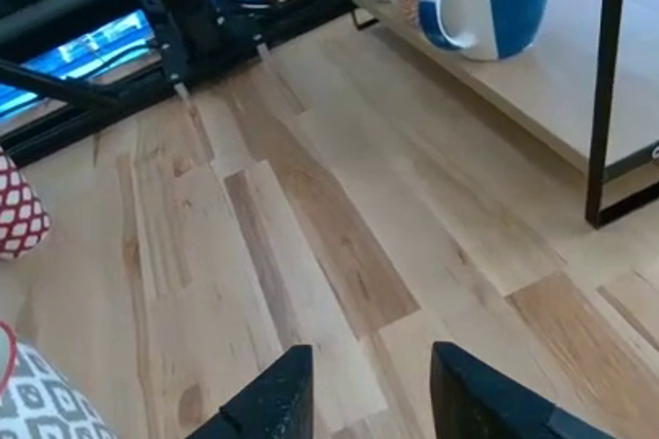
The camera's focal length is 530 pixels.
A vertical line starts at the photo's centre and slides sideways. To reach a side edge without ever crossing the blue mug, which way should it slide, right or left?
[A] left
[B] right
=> A
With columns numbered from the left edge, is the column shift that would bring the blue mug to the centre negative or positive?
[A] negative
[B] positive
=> A
